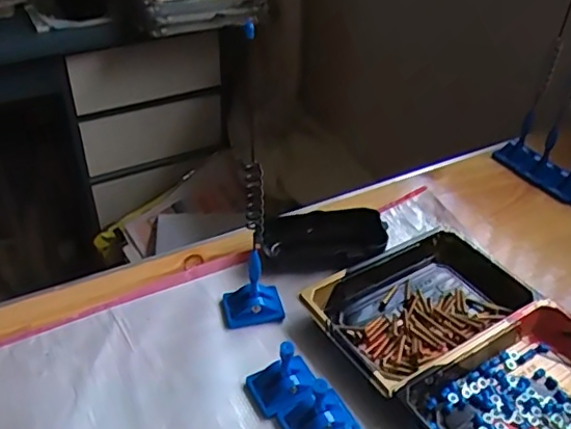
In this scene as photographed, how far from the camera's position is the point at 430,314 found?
466 millimetres

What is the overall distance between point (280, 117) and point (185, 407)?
0.907 m

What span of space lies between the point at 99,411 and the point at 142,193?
0.964 m

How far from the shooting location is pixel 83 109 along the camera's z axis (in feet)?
3.694

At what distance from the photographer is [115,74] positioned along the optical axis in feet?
3.655

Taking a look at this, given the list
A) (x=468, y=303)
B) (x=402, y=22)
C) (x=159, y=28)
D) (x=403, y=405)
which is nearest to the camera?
(x=403, y=405)

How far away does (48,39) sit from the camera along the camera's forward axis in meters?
1.056

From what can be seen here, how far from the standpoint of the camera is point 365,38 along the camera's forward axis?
4.175 feet

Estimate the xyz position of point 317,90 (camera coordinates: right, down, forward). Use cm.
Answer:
(7.0, -27.5, 131.7)

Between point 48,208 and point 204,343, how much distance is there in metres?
1.024

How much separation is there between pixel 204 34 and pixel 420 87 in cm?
48.5

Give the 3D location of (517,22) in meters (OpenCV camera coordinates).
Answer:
(0.461, -0.382, 1.177)

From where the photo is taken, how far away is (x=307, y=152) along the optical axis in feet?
4.372

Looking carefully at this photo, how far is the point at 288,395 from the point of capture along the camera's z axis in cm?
39.7

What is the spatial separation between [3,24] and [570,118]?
94.7cm

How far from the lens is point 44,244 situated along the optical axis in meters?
1.409

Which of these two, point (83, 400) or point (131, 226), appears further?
point (131, 226)

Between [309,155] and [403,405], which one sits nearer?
[403,405]

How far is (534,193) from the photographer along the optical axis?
622 millimetres

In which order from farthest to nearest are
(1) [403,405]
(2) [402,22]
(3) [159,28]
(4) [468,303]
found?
1. (2) [402,22]
2. (3) [159,28]
3. (4) [468,303]
4. (1) [403,405]

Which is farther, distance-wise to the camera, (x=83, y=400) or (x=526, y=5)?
(x=526, y=5)

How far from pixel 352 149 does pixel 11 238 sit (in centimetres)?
85.3

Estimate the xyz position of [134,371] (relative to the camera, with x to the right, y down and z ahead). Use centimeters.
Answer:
(-10.6, 11.0, 41.7)
